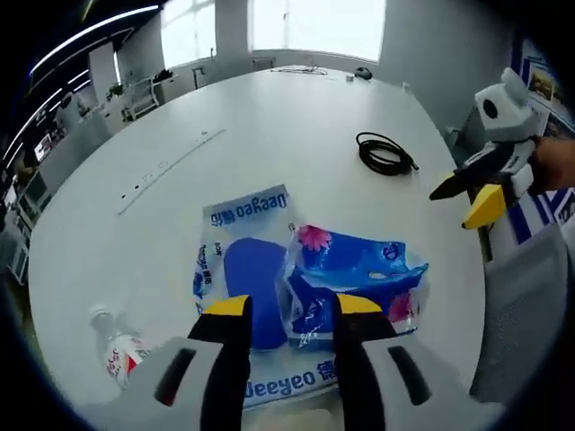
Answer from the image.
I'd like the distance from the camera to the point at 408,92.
about 1.070 meters

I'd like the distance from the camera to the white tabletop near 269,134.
about 0.364 meters

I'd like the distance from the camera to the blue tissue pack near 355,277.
about 0.150 meters

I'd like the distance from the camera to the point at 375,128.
about 0.421 meters

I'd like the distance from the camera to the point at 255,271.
about 0.169 meters

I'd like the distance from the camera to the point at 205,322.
about 0.075 meters

